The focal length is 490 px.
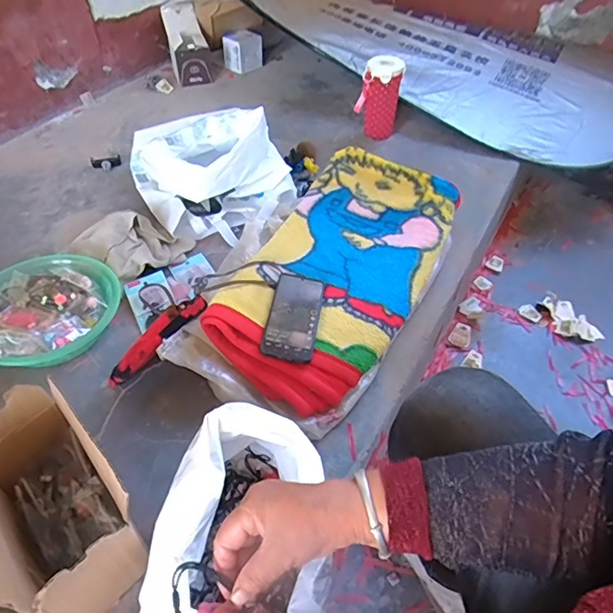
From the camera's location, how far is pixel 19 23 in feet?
4.083

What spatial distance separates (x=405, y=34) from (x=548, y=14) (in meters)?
0.701

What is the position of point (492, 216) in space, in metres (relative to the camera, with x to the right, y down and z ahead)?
(0.446, -0.215, 1.173)

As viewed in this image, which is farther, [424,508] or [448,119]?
[448,119]

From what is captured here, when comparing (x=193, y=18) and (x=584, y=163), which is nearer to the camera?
(x=584, y=163)

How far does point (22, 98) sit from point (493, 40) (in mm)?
1486

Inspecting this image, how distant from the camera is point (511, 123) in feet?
4.556

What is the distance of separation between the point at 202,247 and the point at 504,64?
4.036 feet

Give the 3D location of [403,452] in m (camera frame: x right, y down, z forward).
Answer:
(0.096, 0.146, 0.486)

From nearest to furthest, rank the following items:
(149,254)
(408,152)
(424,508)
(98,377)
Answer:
(424,508)
(98,377)
(149,254)
(408,152)

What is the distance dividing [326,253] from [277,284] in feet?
0.408

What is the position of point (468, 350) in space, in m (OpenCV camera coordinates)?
(0.360, 0.099, 1.088)

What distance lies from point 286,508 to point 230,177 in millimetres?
762

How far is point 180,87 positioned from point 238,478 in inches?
54.47

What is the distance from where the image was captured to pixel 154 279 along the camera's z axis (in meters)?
0.923

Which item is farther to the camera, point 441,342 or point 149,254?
point 441,342

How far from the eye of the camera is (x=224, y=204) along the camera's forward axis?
41.80 inches

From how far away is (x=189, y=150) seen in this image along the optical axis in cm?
109.7

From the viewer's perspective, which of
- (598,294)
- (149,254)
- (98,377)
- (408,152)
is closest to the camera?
(98,377)

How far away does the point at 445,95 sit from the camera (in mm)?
1455

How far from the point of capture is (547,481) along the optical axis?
1.136 feet

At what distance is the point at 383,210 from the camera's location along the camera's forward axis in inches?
37.37

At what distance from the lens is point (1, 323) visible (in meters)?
0.772
